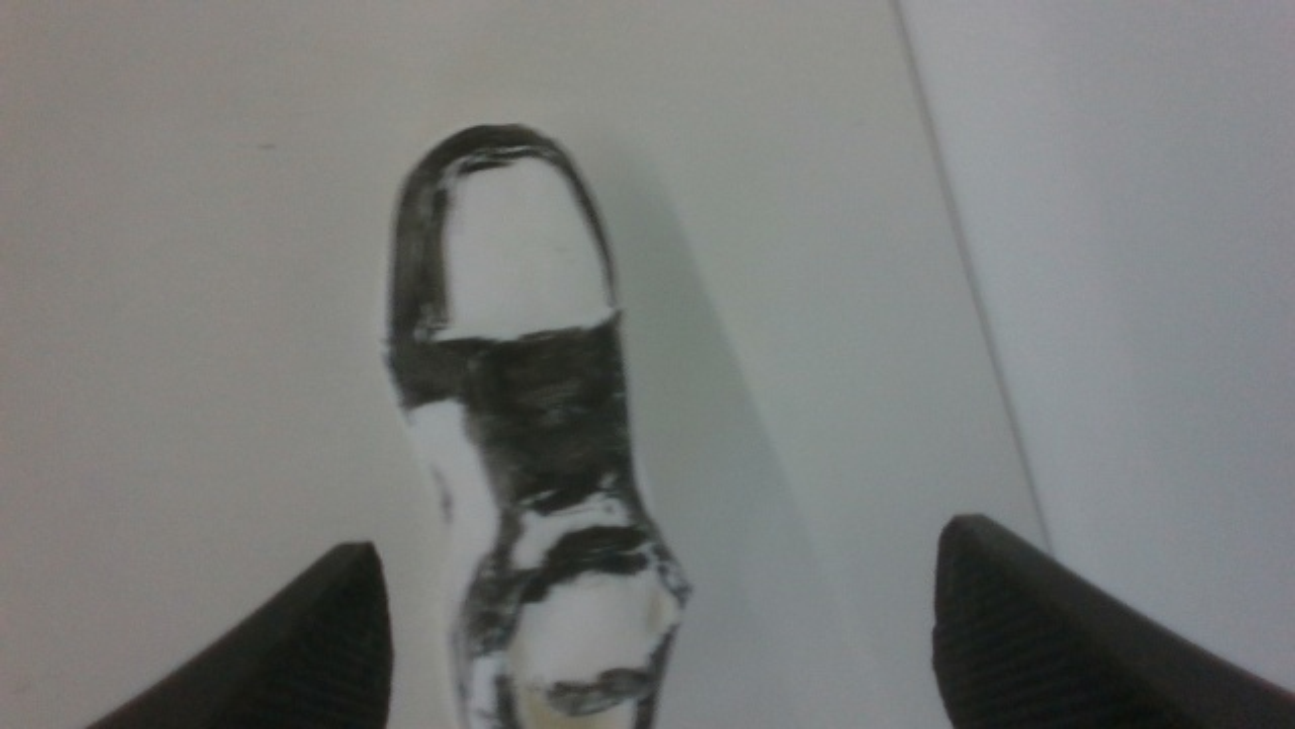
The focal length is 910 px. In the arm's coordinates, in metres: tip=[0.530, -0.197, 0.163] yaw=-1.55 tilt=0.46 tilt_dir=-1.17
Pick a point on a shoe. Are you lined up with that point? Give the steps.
Shoe: at (531, 446)
Where the gripper would land: (512, 441)
Error right in the picture ≈ 0.003 m
Error up in the picture ≈ -0.001 m
Picture right, in the arm's axes = (cos(yaw), sin(yaw)) = (cos(-1.55), sin(-1.55)) = (0.021, -1.000)
Picture up, in the arm's axes = (-sin(yaw), cos(yaw)) = (1.000, 0.021)
Move = error right · picture right + error up · picture up = 0.003 · (0.021, -1.000) + (-0.001) · (1.000, 0.021) = (-0.001, -0.003) m
New position = tip + move = (0.530, -0.197) + (-0.001, -0.003) = (0.529, -0.200) m
Length of the move = √((-0.001)² + (-0.003)²) = 0.003 m
Lined up (within 0.02 m)? 0.003 < 0.02, so yes
